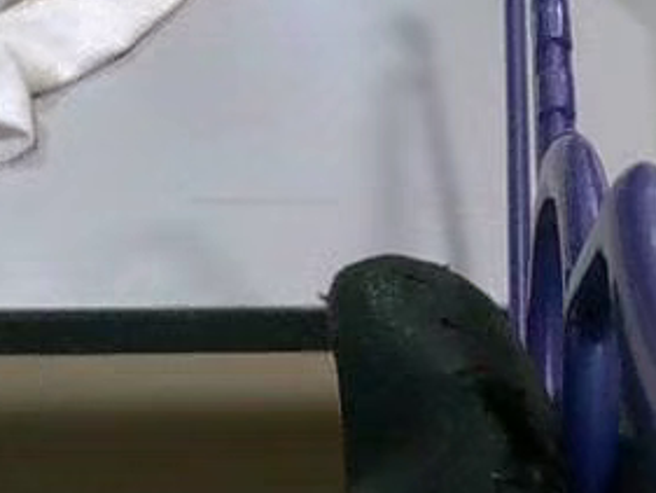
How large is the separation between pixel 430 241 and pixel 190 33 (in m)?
0.137

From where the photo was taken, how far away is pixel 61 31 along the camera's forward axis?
326 millimetres

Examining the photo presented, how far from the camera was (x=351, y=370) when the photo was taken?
81 mm

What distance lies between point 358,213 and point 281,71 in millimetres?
80

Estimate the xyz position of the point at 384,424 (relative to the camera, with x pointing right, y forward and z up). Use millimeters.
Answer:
(4, 72, -14)

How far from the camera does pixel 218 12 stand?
354 millimetres

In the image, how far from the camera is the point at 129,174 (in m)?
0.280

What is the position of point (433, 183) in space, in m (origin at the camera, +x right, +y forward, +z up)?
(0.031, 0.272, 0.018)

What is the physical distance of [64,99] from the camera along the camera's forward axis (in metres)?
0.310

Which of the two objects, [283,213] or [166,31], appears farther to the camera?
[166,31]

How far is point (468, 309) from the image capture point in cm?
8.0

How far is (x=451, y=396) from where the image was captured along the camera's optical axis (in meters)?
0.069

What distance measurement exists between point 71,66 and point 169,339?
0.388ft

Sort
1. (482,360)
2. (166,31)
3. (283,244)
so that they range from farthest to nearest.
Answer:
(166,31)
(283,244)
(482,360)

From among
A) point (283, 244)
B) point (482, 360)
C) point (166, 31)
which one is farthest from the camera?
point (166, 31)

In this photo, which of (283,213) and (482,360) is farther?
(283,213)

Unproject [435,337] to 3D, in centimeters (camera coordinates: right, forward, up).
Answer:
(0.9, 7.6, -0.7)

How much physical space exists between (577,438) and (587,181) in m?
0.034

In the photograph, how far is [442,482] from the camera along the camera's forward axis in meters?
0.063

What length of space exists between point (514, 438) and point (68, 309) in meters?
0.190

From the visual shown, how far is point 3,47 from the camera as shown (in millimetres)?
308

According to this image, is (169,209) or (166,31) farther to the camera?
(166,31)

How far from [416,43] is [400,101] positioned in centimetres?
3.9
